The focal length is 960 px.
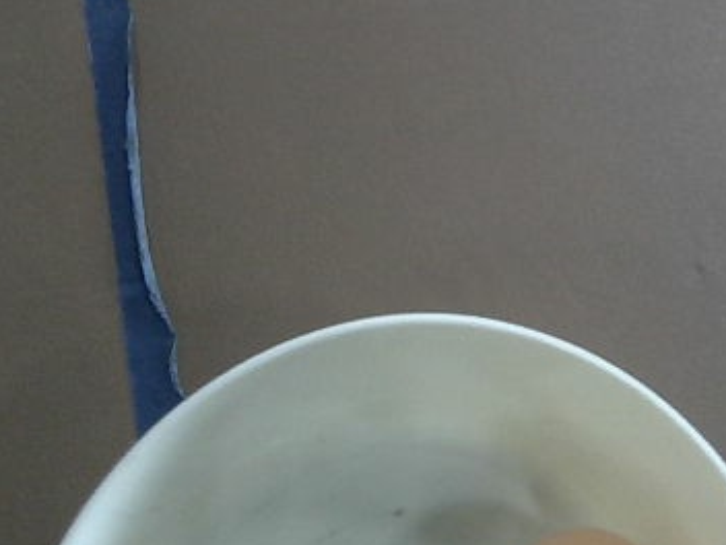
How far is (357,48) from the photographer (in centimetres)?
22.2

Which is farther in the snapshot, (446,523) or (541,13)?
(541,13)

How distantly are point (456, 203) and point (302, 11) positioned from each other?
0.058 meters

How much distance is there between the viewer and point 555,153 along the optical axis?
0.219 meters

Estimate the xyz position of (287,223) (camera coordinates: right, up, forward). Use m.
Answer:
(-0.016, 0.011, 0.212)

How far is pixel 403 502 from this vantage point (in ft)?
0.658

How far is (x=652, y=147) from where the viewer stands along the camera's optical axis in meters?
0.220

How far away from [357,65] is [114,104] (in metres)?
0.055

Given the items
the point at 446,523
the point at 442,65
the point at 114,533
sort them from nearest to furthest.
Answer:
the point at 114,533, the point at 446,523, the point at 442,65

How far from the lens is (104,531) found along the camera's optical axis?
17.9 centimetres

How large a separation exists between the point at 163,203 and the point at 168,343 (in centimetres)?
3.0

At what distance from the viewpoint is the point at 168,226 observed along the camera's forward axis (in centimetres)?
21.1

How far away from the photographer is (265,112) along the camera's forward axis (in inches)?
8.57

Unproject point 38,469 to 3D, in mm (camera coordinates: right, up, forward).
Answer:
(-64, -39, 203)

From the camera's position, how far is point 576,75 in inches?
8.78

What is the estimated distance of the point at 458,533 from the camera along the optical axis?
201 mm

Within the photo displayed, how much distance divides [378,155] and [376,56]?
24mm

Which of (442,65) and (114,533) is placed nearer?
(114,533)

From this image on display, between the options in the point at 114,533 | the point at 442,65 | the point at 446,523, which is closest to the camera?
the point at 114,533

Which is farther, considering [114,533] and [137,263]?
[137,263]

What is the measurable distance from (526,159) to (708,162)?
0.145ft

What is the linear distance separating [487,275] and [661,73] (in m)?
0.067

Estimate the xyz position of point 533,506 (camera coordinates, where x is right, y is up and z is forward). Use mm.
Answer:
(35, -49, 199)
